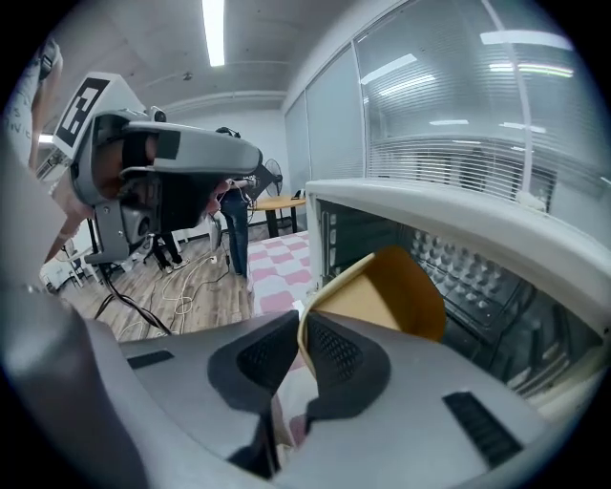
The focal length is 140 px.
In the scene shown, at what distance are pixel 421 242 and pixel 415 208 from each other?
30.1 centimetres

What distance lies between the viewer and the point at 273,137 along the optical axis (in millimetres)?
2620

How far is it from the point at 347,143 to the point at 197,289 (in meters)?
2.287

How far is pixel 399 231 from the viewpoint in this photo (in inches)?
13.73

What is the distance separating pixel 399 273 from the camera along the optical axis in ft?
0.499

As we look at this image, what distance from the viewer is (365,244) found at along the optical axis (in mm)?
319

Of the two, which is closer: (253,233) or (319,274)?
(319,274)

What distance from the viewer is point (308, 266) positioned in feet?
1.564

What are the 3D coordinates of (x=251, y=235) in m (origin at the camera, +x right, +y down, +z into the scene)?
(-1.074, -0.132, 2.738)

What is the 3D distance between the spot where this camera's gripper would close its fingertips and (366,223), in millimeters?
252

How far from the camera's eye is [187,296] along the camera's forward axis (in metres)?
1.321

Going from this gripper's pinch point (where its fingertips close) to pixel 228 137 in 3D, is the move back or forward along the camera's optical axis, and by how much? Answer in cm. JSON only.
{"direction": "back", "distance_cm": 2.8}

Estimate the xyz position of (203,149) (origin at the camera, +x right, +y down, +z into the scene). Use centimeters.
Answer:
(-6.6, -6.0, 7.2)

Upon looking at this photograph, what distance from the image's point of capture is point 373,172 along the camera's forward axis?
1.054 metres

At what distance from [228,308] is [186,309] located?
500 mm

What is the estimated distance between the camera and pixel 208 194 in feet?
0.357

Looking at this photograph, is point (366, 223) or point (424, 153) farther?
point (424, 153)

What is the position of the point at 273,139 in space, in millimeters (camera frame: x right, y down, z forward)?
(-687, -2161, 2639)

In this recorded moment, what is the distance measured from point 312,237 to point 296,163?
263.6cm

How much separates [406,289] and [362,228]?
170 mm

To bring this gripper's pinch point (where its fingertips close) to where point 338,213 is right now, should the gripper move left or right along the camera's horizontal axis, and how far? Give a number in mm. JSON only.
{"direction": "right", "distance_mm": 67}

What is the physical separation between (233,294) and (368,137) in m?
1.932

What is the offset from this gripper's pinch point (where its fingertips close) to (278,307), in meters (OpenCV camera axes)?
(-0.060, 0.104, 0.222)

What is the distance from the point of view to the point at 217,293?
54.20 inches

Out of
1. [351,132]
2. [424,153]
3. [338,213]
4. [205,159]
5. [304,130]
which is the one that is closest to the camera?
[205,159]

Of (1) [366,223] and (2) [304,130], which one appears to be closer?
(1) [366,223]

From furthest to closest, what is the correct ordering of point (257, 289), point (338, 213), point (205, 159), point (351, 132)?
point (351, 132) > point (257, 289) > point (338, 213) > point (205, 159)
